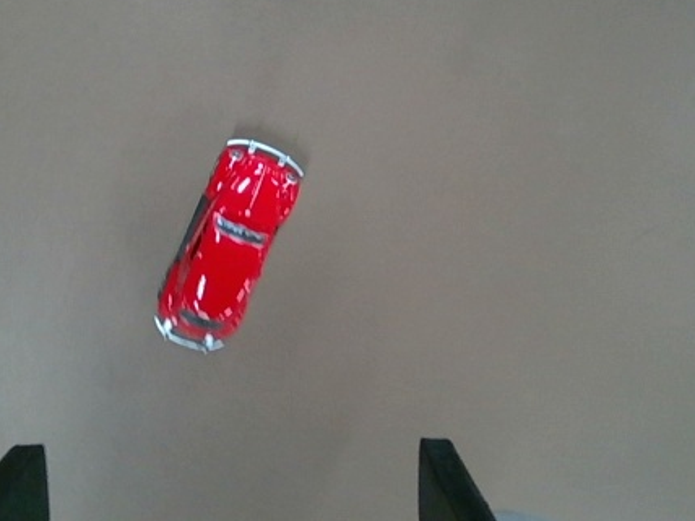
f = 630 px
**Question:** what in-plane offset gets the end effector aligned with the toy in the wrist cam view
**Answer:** left 1.3 cm, then up 3.4 cm

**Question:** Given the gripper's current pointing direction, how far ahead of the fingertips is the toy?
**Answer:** approximately 15.8 cm

